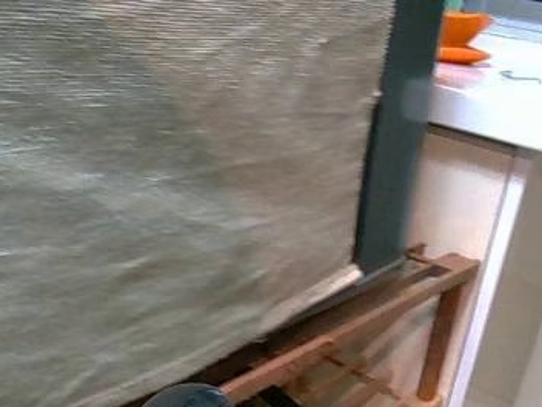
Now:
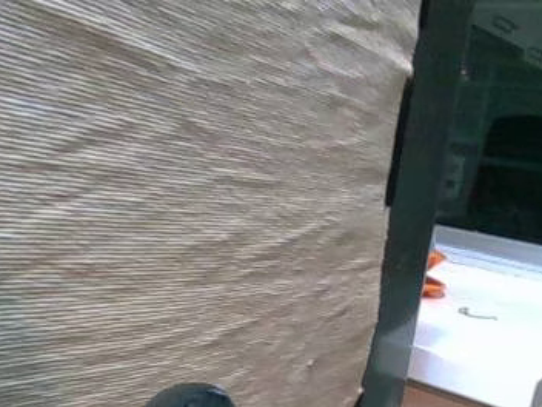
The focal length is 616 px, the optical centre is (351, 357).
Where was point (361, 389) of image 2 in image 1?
[378, 92]
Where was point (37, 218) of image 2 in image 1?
out of view
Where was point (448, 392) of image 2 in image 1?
[478, 136]
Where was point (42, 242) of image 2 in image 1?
out of view
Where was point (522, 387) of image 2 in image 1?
out of view
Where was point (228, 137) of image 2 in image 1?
out of view
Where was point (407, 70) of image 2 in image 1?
out of view
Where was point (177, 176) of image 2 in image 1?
out of view
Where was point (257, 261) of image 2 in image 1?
out of view
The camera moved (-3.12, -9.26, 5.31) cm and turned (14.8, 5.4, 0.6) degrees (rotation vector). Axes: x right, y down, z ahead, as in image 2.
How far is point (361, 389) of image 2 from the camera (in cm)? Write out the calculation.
Match in image 1: (378, 92)
Lens distortion: small
Without the rotation = (378, 92) rotated by (-14.8, -5.4, -0.6) degrees = (318, 265)
Shift in y = 265 - 389 = -124 px
Pixels from centre = 265 - 357 = -92 px
Depth = (focal length * move down - pixels from centre * move ahead) / shift = (616 * (-9.26) - (-92) * 5.31) / (-124) = (-5704.16 - (-488.52)) / (-124) = -5215.64 / (-124) = 42.1 cm
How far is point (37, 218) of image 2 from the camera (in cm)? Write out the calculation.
Match in image 1: out of view, so can't triangulate
Depth by eye ≈ 19.5 cm
